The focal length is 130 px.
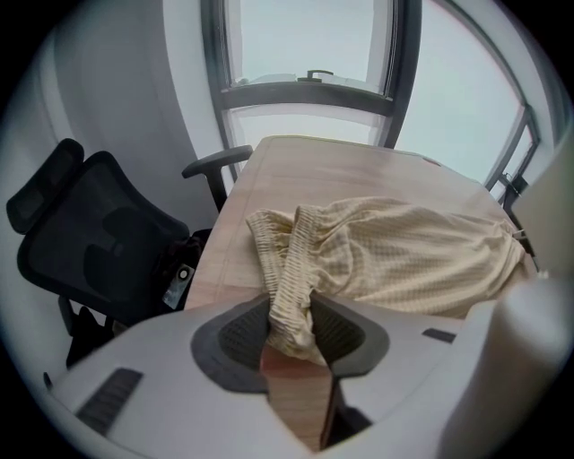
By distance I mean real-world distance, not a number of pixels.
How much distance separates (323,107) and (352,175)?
59.3cm

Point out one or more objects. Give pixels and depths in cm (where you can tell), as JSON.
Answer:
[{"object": "gathered elastic waistband", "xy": [287, 288], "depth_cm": 11.3}, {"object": "black office chair", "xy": [91, 243]}]

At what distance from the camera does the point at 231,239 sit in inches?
6.36

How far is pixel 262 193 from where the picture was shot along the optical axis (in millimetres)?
215

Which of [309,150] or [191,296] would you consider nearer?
[191,296]

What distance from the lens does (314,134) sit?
66.7 cm

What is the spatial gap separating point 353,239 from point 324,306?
0.269ft

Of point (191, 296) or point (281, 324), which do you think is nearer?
point (281, 324)

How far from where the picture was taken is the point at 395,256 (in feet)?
0.425

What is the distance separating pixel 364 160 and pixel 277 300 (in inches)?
14.26

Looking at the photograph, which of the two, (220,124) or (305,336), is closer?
(305,336)

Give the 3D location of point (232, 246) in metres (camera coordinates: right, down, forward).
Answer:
(-0.066, 0.022, 0.155)

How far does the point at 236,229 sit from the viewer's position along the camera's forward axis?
171 millimetres

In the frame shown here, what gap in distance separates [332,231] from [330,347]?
104 mm

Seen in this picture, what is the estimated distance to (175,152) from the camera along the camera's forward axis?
0.425 metres

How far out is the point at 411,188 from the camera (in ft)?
0.746

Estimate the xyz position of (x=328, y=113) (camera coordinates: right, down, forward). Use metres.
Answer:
(0.214, -0.605, 0.566)

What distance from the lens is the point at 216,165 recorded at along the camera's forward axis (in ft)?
1.126
